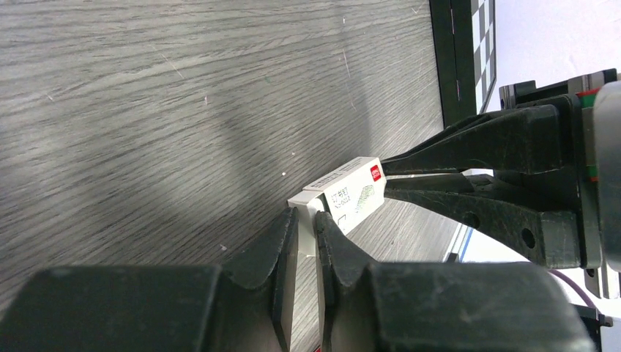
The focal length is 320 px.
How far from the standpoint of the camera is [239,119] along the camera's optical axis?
5.00 inches

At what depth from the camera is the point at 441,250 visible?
40.8cm

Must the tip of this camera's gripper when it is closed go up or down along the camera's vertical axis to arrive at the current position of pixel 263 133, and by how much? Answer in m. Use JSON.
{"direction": "up", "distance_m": 0.037}

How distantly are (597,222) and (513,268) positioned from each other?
104 mm

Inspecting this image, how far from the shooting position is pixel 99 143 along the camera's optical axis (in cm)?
8.7

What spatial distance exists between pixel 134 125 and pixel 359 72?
0.148 meters

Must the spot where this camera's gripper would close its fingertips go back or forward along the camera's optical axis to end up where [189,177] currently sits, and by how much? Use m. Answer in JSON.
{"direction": "back", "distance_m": 0.039}

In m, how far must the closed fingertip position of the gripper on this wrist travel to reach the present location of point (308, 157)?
0.033

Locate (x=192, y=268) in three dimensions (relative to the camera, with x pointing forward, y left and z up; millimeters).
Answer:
(34, 13, -10)

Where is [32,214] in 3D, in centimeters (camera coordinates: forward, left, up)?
(7.6, 6.8, -0.9)

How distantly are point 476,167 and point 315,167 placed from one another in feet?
0.255

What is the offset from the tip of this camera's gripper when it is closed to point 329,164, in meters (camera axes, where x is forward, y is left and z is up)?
(0.031, -0.013, 0.026)

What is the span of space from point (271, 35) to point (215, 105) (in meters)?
0.045

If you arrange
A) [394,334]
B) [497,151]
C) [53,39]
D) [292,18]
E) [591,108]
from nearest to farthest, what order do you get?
[394,334] → [53,39] → [591,108] → [497,151] → [292,18]

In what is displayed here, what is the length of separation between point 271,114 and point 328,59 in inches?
2.27

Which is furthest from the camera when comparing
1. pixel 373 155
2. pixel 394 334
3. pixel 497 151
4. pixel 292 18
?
pixel 373 155

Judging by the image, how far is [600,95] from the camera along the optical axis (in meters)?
0.099

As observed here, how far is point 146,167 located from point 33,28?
42mm

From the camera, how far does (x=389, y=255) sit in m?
0.262

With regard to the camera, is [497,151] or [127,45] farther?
[497,151]

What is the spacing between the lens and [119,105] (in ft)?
0.297

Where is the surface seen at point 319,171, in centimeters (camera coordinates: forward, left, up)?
(17.4, -0.5, 0.4)

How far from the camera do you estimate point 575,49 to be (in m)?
0.440

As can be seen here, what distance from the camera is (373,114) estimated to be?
0.735 feet

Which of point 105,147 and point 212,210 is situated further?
point 212,210

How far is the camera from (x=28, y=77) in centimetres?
7.4

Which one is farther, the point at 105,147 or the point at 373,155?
the point at 373,155
